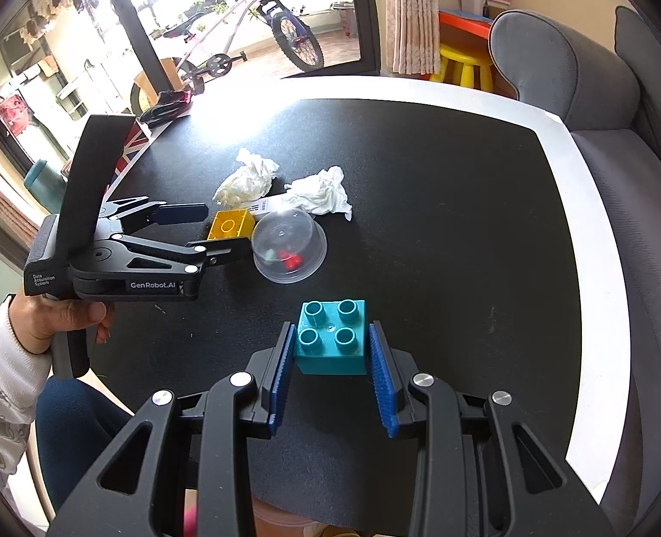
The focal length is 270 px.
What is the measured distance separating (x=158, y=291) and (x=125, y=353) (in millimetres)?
134

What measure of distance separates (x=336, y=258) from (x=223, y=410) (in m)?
0.153

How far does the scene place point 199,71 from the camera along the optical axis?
3.549 ft

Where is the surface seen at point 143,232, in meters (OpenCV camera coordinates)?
(-0.228, -0.043, 0.265)

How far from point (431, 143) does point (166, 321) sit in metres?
0.319

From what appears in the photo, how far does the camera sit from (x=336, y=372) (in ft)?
0.383

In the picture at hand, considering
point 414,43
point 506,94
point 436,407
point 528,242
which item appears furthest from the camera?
point 506,94

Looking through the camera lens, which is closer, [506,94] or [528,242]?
[528,242]

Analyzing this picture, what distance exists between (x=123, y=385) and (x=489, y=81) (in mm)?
1586

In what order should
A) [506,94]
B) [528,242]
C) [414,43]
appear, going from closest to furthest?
[528,242] < [414,43] < [506,94]

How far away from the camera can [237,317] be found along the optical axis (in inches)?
7.64

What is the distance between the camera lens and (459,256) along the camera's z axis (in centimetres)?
18.8

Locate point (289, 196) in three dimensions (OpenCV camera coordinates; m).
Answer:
(-0.033, -0.057, 0.207)

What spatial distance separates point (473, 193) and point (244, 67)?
1.805 meters

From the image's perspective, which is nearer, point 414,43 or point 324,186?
point 324,186

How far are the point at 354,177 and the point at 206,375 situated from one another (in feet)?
0.706

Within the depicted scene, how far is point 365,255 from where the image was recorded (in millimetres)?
202

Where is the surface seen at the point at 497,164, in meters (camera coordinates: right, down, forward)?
(0.178, -0.109, 0.227)

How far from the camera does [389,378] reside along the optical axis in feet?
0.268

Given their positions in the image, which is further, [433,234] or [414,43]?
[414,43]

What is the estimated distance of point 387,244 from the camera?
203 mm

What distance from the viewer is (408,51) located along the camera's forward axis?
87.0cm

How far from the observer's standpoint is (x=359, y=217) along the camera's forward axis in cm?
21.9
